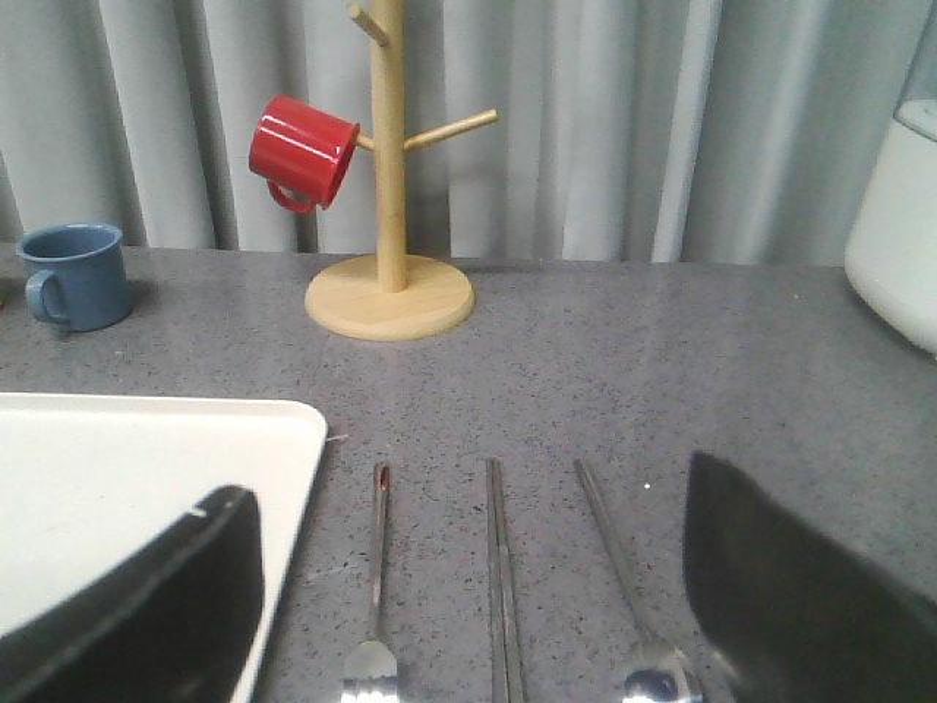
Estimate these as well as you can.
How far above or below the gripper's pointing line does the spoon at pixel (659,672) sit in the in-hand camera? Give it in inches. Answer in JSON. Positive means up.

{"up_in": -8}

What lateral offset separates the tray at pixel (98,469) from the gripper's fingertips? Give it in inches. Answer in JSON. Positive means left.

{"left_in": 9}

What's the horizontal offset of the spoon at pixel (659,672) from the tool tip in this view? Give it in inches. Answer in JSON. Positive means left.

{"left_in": -3}

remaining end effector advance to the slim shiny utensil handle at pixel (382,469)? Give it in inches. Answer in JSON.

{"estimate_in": 11}

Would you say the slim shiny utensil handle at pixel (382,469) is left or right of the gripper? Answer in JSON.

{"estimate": "left"}

